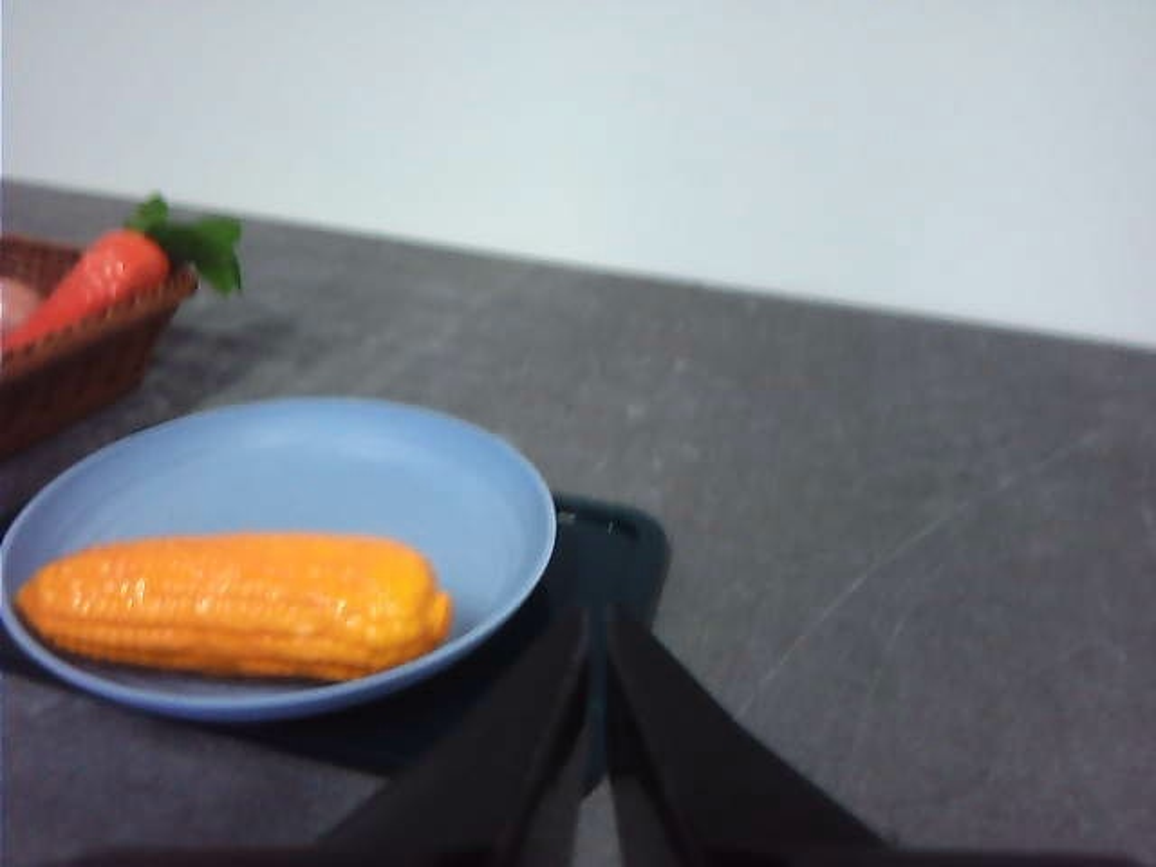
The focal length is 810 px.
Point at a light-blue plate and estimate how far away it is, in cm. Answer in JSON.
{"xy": [363, 470], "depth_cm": 39.6}
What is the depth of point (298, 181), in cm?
78.2
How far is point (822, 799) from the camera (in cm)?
7.1
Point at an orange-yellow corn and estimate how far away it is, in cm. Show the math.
Position in the image: (232, 605)
Endpoints: (18, 606), (450, 606)
Size in the image = 450 − 18 = 432 px
Actual size ≈ 13.7 cm
Depth = focal length × actual size / size in the image = 810 × 13.7 / 432 = 25.7 cm
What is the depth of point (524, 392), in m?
0.509
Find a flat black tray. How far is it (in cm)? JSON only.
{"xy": [615, 551], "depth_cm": 36.5}
